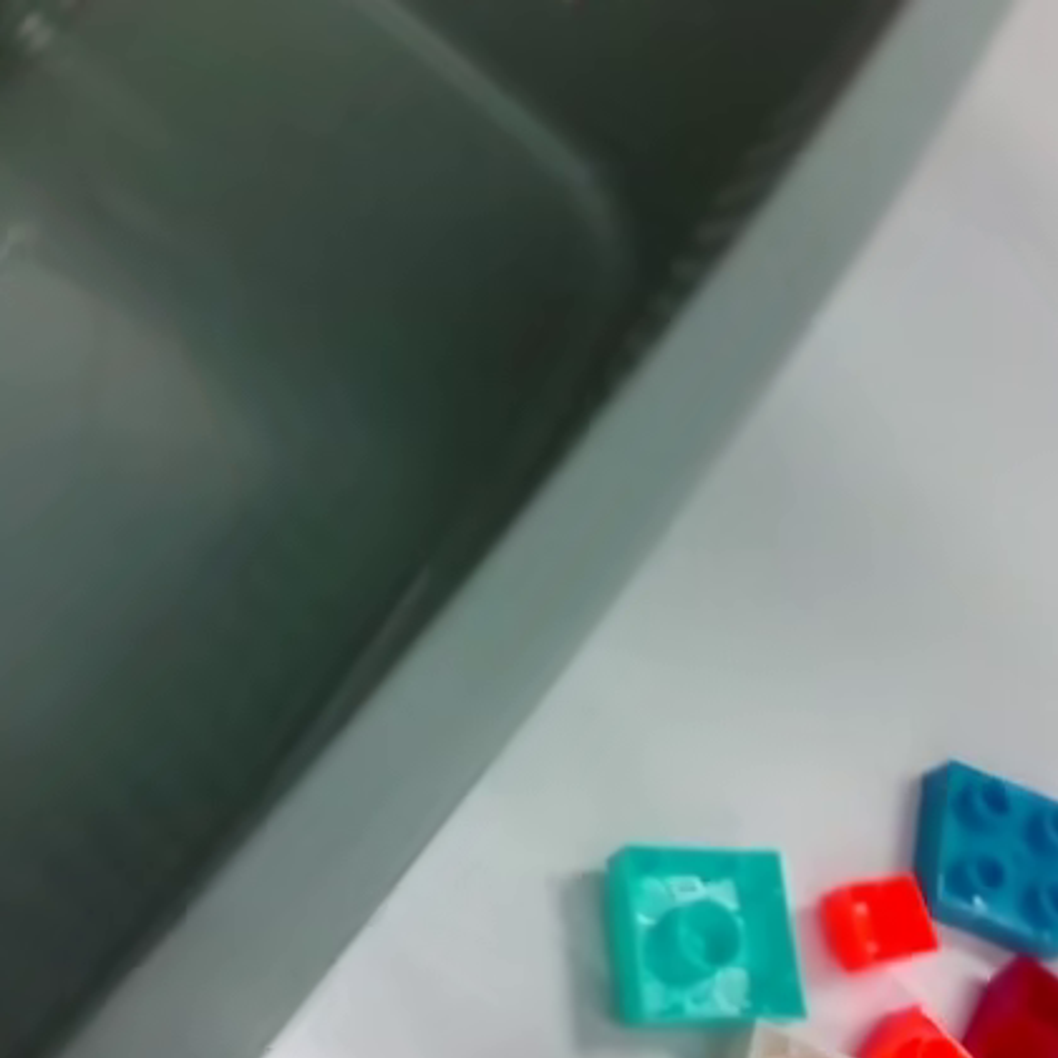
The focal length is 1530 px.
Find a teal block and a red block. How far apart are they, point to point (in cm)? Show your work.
Teal block: at (696, 918), depth ≈ 27.5 cm
Red block: at (877, 920), depth ≈ 28.5 cm
Gap in the image plane ≈ 3.5 cm
Depth gap = 28.5 − 27.5 = 1.0 cm
Total distance = √(gap in the image plane² + depth gap²) = √(3.5² + 1.0²) = 3.6 cm
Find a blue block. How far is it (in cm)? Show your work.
Location: (998, 850)
Edge pixels: (992, 941), (1009, 783)
Apparent size = √((1009 − 992)² + (941 − 783)²) = 159 px
Actual size ≈ 3.1 cm
Depth = focal length × actual size ÷ apparent size = 1530 × 3.1 ÷ 159 = 29.8 cm
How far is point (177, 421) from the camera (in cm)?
30.2
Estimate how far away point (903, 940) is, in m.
0.28
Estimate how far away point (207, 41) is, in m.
0.34
